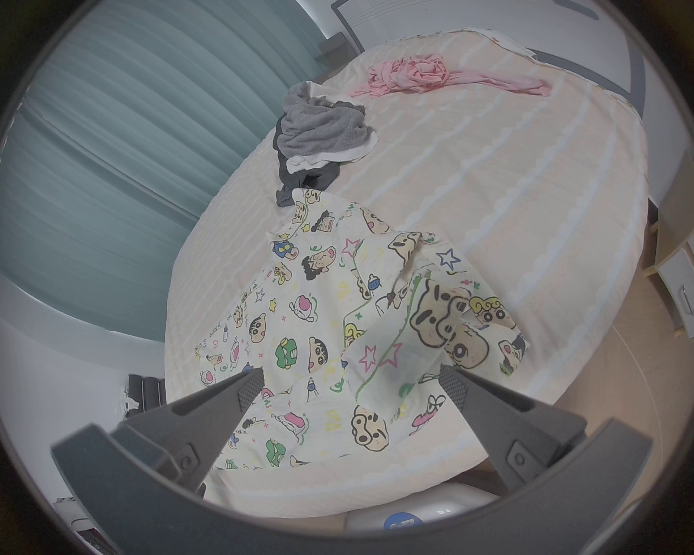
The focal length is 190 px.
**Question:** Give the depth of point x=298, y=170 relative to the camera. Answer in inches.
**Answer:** 16.4 in

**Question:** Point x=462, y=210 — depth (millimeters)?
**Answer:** 203 mm

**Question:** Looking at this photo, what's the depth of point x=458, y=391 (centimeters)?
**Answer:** 7.0 cm

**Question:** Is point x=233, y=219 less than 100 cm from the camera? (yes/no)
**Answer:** yes

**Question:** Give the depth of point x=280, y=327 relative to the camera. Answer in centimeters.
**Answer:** 28.6 cm

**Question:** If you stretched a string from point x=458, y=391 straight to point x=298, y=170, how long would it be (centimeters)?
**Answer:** 50.1 cm

